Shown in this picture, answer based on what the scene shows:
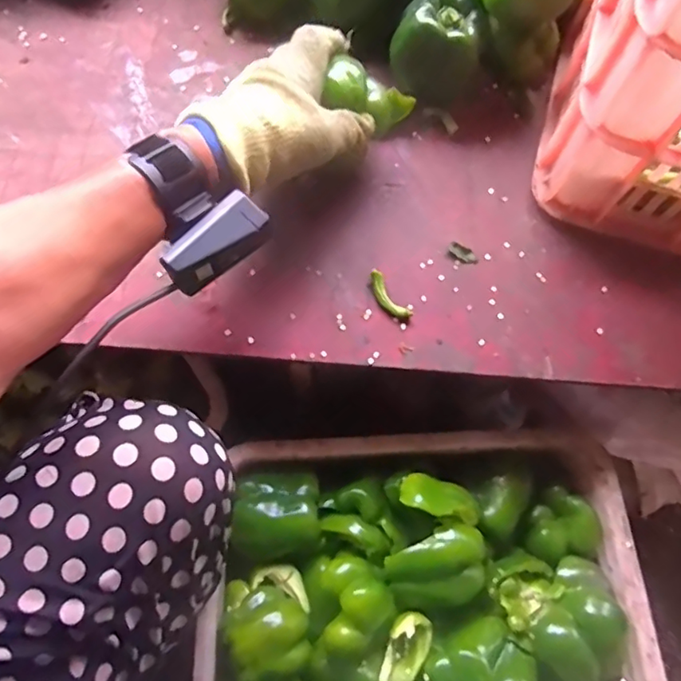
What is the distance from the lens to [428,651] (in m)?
0.440

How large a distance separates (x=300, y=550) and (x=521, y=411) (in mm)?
323

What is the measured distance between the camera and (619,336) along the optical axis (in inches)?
17.84

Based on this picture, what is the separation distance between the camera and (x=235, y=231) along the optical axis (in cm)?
34.8

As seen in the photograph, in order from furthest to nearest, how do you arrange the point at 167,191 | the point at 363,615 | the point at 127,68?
the point at 127,68 > the point at 363,615 > the point at 167,191

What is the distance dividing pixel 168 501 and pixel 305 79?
30.2cm

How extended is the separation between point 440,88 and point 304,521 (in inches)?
15.75

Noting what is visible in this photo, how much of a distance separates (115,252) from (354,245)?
204 mm

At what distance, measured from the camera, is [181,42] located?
21.28 inches

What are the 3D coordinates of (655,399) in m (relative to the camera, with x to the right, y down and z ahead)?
(0.286, 0.054, 0.504)

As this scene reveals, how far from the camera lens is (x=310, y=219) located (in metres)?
0.466

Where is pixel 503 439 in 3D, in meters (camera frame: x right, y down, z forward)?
(0.146, 0.089, 0.497)

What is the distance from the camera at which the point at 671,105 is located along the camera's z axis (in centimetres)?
35.8

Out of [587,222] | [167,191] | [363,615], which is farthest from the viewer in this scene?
[587,222]

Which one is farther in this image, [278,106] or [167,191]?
[278,106]

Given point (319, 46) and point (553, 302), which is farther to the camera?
point (553, 302)

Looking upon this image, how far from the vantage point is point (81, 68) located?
1.701 ft

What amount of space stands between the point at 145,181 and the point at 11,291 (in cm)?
10.0

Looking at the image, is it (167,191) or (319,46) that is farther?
(319,46)

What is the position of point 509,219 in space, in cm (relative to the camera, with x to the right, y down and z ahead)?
(14.8, -10.6, 48.7)

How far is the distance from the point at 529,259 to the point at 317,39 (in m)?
0.244

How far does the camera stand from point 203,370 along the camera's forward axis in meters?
0.489

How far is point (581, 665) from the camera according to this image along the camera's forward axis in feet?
1.408
